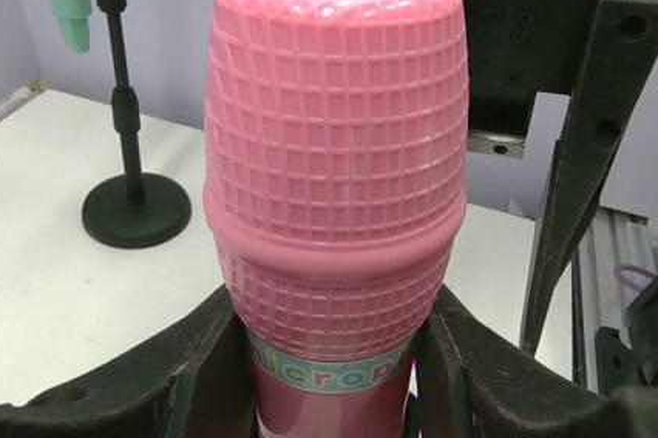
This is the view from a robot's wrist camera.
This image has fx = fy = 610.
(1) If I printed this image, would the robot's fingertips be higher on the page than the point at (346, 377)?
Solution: yes
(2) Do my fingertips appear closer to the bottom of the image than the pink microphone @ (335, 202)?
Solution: yes
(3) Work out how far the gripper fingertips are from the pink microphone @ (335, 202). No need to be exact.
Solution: 3 in
